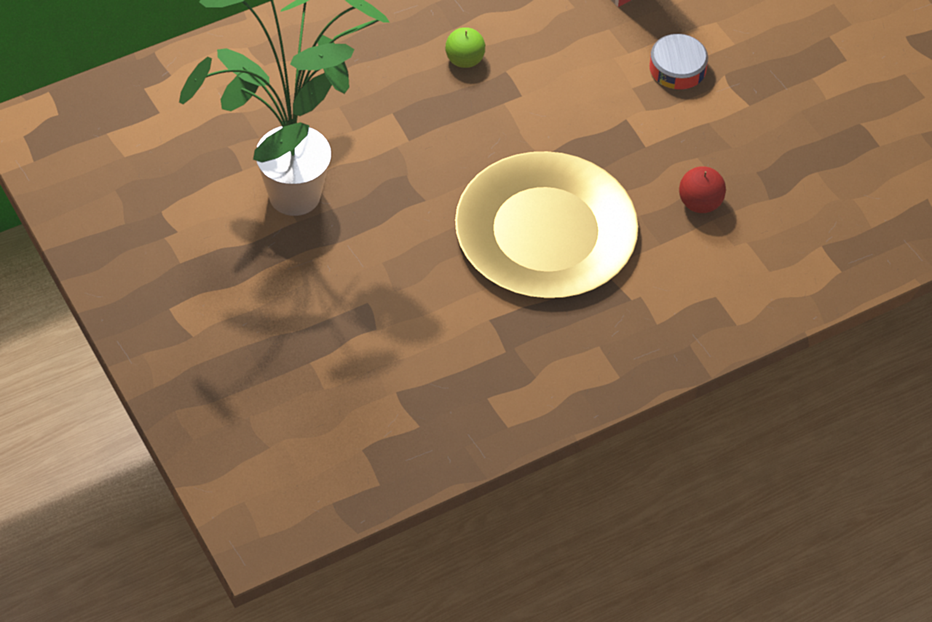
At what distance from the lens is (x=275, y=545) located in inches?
130.08

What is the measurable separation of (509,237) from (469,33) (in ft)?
1.13

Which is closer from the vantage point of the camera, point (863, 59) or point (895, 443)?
point (863, 59)

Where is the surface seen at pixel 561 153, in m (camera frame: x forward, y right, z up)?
(3.670, 0.137, 0.227)

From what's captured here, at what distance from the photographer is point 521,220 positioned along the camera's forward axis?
3.62m

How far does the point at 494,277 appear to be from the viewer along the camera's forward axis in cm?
354.1

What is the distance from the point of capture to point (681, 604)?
158.66 inches

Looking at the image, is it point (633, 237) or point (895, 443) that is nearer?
point (633, 237)

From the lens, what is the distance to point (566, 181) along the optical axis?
3653mm

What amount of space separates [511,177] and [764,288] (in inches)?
15.64

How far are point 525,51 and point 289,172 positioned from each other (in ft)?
1.54

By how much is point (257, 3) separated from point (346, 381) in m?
1.05

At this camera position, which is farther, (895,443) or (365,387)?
(895,443)

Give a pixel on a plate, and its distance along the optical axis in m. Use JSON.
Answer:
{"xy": [547, 224], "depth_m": 3.612}

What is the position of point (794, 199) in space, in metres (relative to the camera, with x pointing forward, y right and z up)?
(3.658, 0.472, 0.161)

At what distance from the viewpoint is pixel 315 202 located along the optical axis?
360.6cm

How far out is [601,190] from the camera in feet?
11.94

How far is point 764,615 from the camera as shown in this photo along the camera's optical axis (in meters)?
4.02
